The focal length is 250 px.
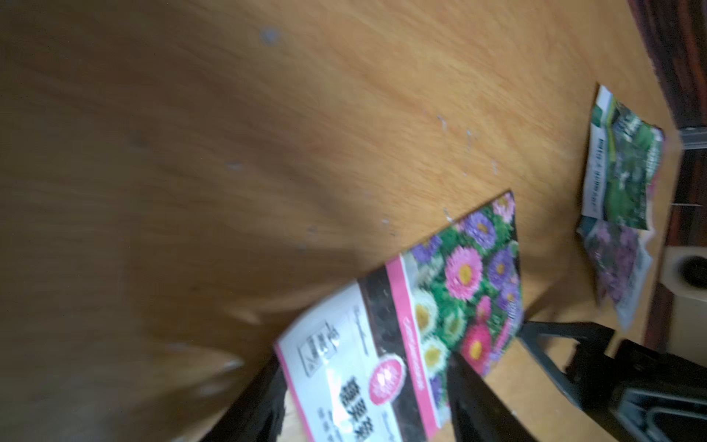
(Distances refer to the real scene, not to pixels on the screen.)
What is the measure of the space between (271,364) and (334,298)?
3.4 cm

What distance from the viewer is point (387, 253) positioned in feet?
0.401

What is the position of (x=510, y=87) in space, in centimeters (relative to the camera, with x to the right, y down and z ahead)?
(9.7, -8.4, 16.3)

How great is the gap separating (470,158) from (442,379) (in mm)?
129

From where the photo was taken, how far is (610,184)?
0.879ft

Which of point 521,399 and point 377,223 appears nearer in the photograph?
point 377,223

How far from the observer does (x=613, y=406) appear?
17.9 cm

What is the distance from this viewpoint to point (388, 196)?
0.390ft

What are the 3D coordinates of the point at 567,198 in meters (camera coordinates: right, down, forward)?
(0.193, -0.023, 0.233)

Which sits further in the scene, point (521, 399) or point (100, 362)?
point (521, 399)

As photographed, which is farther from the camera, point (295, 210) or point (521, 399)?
point (521, 399)

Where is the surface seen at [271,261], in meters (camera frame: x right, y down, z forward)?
(-0.034, 0.013, 0.093)

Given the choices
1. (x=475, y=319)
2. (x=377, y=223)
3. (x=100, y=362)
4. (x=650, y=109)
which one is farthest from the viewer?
(x=650, y=109)

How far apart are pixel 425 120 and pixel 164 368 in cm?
14.0

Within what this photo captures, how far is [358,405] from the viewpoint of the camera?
0.120 meters

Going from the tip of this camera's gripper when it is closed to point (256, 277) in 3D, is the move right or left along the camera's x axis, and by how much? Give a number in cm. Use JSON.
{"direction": "left", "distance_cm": 3.9}

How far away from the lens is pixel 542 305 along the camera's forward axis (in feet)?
0.750

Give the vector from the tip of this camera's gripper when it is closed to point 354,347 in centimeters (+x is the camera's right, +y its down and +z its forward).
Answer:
(-0.4, 0.3, 2.0)

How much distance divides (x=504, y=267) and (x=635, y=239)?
0.267m

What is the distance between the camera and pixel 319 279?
0.342 ft

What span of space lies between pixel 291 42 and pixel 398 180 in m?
0.068

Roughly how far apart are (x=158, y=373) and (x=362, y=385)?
8.3cm

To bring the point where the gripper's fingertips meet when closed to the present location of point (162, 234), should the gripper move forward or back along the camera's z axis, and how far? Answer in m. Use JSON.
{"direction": "back", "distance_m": 0.021}

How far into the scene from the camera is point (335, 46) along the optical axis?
97 mm

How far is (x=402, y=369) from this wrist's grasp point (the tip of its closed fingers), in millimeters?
51

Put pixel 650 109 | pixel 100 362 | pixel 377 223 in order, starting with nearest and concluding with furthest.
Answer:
pixel 100 362 < pixel 377 223 < pixel 650 109

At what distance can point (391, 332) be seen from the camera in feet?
0.418
